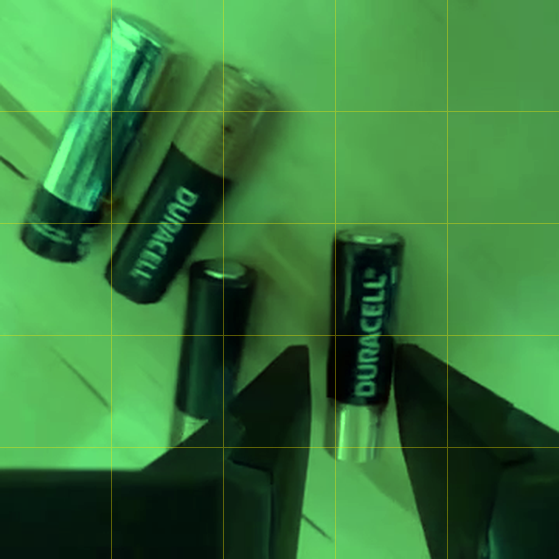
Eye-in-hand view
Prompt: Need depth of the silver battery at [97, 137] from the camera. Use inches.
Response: 3.5 inches.

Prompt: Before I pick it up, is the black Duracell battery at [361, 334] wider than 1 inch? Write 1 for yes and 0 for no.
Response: 0

